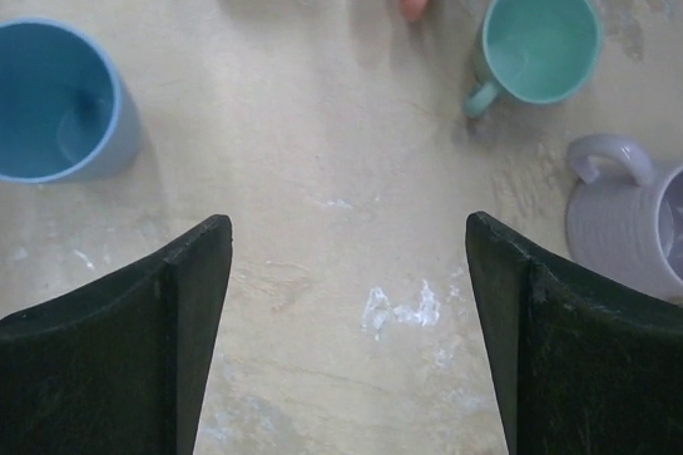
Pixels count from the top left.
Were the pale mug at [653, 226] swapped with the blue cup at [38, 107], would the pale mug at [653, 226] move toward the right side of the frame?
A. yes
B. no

B

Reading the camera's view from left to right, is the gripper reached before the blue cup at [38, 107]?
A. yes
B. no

B

